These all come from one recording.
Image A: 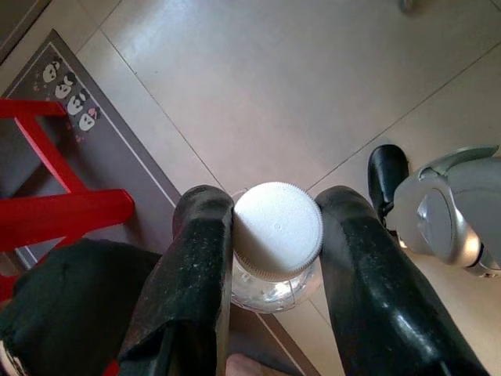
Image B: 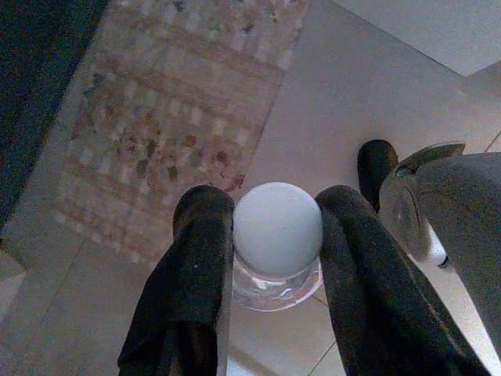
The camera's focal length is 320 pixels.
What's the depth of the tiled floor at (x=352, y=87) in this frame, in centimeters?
60.0 cm
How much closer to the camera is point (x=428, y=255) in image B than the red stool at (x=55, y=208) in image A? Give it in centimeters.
30.4 cm
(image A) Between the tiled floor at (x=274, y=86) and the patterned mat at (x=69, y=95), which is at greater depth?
The patterned mat
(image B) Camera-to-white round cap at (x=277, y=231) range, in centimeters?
8.7 cm
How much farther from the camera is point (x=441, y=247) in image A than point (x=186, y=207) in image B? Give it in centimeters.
20.3 cm
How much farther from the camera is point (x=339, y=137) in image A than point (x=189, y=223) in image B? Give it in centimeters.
54.4 cm
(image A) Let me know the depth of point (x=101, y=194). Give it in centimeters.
69.1 cm
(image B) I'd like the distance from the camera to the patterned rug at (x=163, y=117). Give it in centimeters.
67.6 cm
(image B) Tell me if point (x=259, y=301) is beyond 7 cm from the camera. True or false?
True
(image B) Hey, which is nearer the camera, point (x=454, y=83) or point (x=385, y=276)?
Point (x=385, y=276)
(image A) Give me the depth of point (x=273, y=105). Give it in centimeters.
65.0 cm
